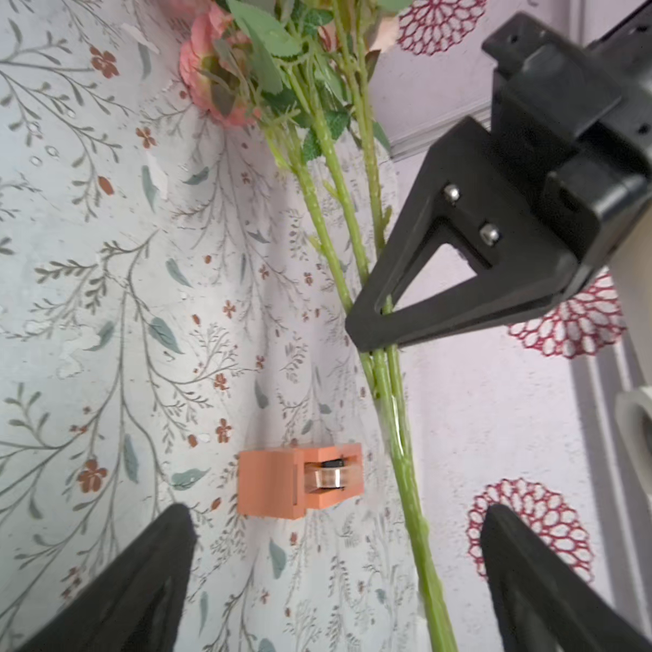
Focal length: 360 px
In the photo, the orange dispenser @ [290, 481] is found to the left of the gripper.
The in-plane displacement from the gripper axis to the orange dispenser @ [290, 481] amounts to 0.038 meters to the left and 0.131 meters down.
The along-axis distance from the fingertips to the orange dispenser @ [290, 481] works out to 0.127 meters.
